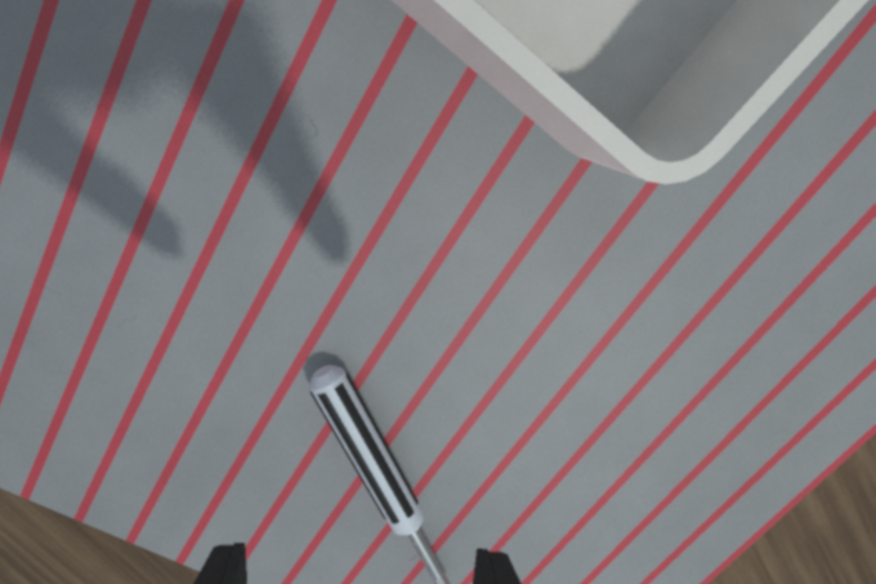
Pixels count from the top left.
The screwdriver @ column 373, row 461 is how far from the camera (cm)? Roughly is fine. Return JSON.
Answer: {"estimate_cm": 22}
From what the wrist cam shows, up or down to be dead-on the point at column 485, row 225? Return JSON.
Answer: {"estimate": "up"}
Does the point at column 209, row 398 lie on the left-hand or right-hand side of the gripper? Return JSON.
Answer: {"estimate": "left"}
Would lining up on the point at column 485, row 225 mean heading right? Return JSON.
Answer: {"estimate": true}
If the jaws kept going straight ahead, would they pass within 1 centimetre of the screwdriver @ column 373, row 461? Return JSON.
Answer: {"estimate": false}
